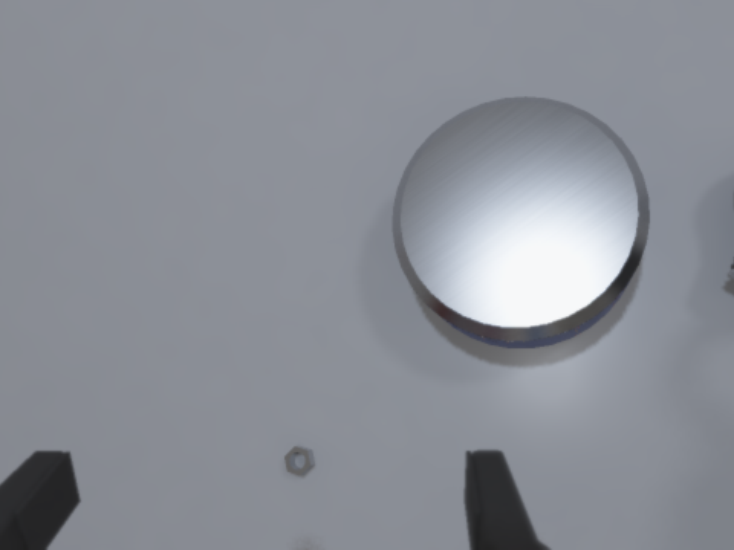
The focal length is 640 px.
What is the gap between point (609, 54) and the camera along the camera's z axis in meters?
0.244

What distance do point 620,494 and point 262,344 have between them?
145 mm

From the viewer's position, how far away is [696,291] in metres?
0.218

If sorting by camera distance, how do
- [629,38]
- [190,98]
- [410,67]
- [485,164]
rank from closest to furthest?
[485,164]
[629,38]
[410,67]
[190,98]

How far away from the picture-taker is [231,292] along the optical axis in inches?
10.60

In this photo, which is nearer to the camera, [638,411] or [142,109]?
[638,411]

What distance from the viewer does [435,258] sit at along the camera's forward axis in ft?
0.692

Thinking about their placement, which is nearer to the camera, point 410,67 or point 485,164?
point 485,164

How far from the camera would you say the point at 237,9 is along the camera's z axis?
0.299 metres

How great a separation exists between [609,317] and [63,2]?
0.990 feet

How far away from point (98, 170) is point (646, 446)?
0.849 ft

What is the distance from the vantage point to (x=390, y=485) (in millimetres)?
234

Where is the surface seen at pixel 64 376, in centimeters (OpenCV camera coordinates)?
(-12.9, 4.4, 28.3)

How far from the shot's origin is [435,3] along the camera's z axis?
27.1 centimetres

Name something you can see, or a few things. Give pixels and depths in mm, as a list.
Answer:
- nut (294, 466): 243 mm
- can (522, 222): 205 mm

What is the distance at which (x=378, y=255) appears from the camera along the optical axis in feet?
0.834

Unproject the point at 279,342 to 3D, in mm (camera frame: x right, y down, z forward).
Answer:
(-35, 27, 259)

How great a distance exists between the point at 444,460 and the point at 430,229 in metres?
0.085
